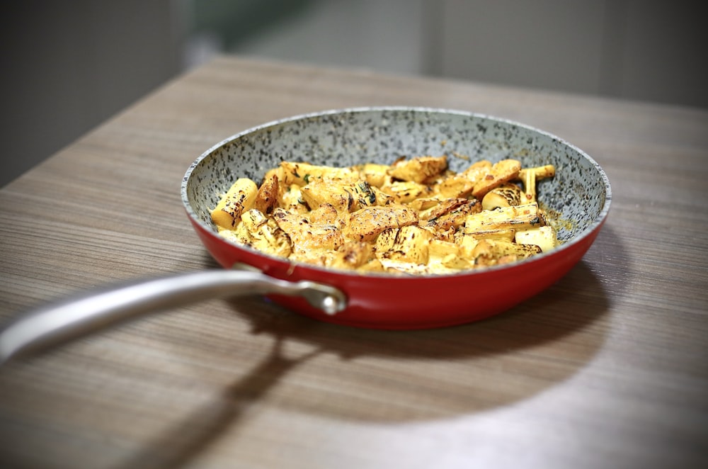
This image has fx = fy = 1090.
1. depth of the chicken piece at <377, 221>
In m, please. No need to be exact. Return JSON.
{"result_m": 0.64}
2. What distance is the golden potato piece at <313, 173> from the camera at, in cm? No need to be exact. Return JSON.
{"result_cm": 72}
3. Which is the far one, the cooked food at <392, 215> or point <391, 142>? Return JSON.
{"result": "point <391, 142>"}
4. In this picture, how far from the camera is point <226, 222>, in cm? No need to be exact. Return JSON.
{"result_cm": 66}
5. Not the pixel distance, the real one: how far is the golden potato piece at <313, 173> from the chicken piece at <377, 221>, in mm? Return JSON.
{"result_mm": 92}
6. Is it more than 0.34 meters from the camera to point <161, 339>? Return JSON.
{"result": true}
